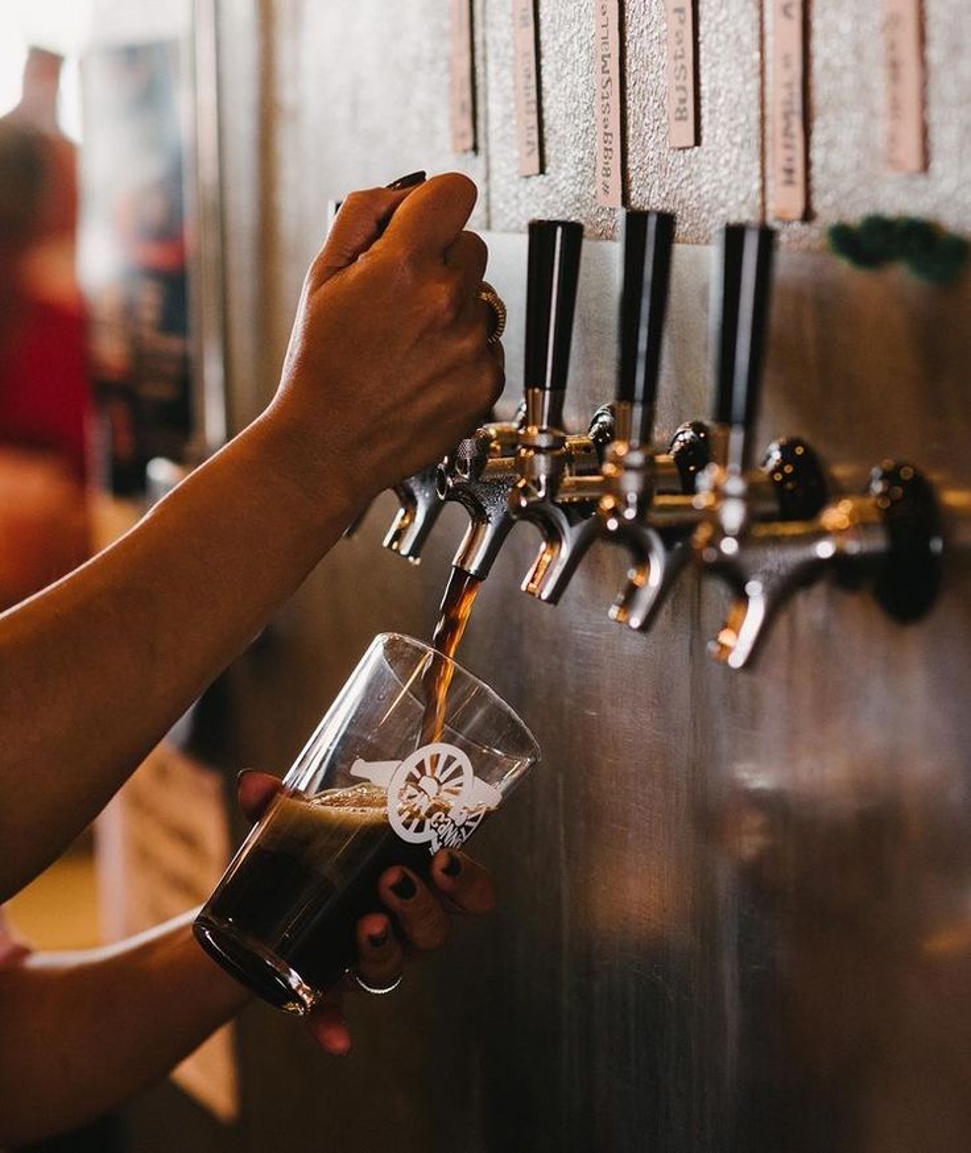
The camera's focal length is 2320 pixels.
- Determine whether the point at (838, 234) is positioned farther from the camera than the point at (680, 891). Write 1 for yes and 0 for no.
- 0
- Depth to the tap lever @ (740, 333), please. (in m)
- 0.974 m.
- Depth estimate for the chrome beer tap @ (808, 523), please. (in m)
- 1.026 m.
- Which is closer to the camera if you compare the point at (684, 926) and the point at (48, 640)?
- The point at (48, 640).
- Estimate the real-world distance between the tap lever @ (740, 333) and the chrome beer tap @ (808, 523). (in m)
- 0.101 m.
